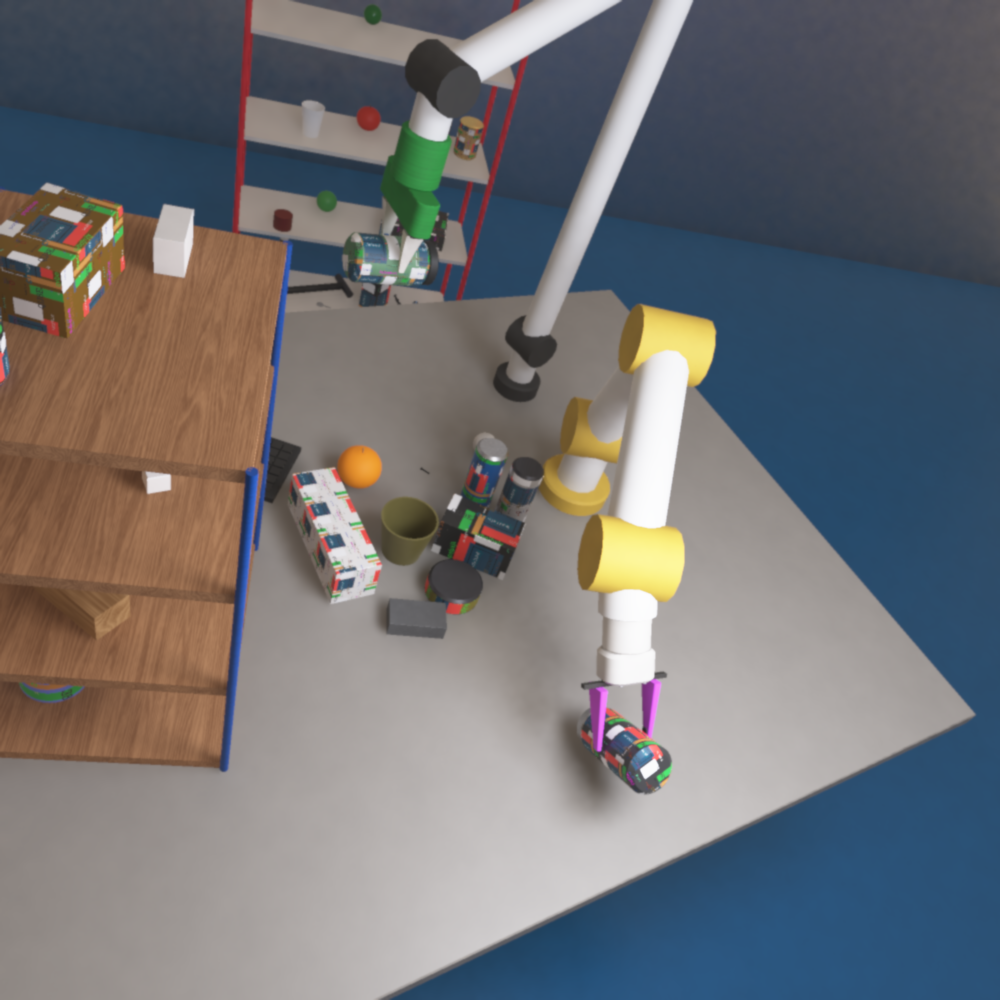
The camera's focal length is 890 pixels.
(1) Work out how far the cup at 406,524 is from the camera's viewpoint. Use centimeters.
Solution: 141 centimeters
(2) What distance is the box at 333,535 from the camera at? Use centimeters.
Solution: 130 centimeters
(3) I'm wondering how far the can at 485,471 is from the cup at 406,524. Use centimeters.
Solution: 15 centimeters
(4) What's the distance from my viewpoint to the surface at 648,758? Use centimeters.
Solution: 109 centimeters
(5) which one closer to camera, the surface at 604,445 or the surface at 246,479?
Solution: the surface at 246,479
(6) From the camera's point of view, is the surface at 352,435 or the surface at 627,615 farther away?
Solution: the surface at 352,435
(7) Measure the block at 416,618 to the box at 333,535, straight line. Use centimeters.
Solution: 17 centimeters
